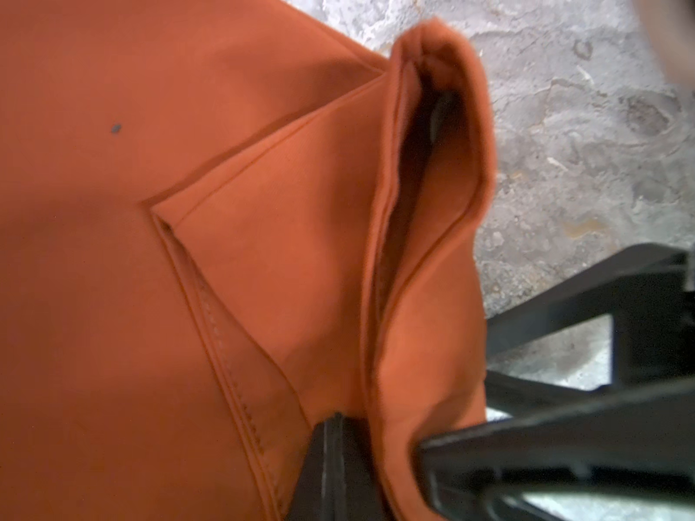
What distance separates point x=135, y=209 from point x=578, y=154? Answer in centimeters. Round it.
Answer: ~19 cm
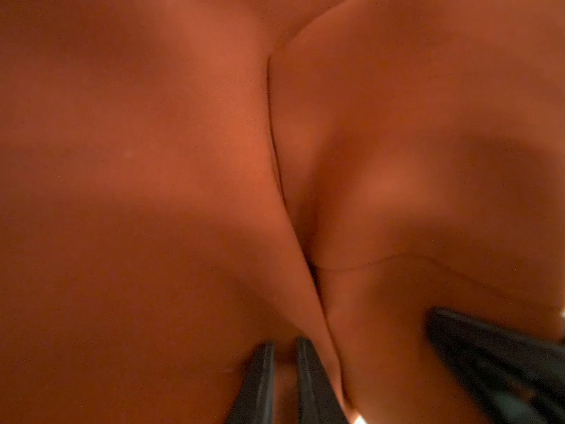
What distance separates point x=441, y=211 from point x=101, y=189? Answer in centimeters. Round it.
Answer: ~10 cm
